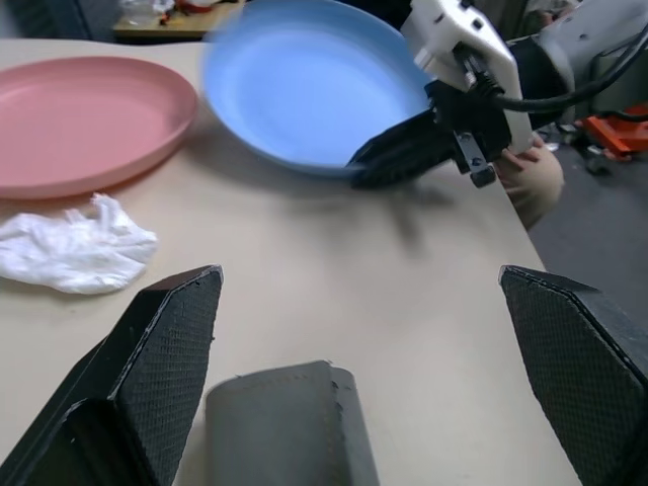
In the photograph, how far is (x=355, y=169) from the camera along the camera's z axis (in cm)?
27.7

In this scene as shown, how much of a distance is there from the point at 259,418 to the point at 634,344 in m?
0.115

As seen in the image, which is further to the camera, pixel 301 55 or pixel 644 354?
pixel 301 55

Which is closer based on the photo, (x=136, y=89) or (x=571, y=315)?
(x=571, y=315)

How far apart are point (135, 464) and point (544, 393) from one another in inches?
3.06

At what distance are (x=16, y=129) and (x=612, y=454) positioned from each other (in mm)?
409

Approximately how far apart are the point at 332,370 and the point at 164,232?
153 millimetres

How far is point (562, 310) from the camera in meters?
0.075

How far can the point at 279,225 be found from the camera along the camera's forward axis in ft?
0.848

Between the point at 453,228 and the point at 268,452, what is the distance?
18.6 centimetres

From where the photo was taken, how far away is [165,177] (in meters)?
0.289

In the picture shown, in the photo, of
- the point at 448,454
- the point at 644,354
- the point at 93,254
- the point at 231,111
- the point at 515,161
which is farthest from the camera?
the point at 515,161

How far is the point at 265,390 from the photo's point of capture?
0.146 meters

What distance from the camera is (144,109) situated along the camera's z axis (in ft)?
1.149

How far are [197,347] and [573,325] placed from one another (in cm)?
7.3

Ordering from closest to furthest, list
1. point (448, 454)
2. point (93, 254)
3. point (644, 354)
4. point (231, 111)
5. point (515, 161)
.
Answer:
point (644, 354), point (448, 454), point (93, 254), point (231, 111), point (515, 161)

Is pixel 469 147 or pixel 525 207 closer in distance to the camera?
pixel 469 147

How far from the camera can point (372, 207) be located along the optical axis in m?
0.274

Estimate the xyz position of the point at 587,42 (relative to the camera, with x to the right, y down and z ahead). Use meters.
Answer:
(0.151, -0.115, 0.224)

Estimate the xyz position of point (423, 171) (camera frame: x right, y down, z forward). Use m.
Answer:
(0.070, -0.050, 0.277)

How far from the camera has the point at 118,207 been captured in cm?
24.8

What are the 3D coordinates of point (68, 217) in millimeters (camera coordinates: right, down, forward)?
(-154, -16, 239)

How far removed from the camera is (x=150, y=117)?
1.117 ft
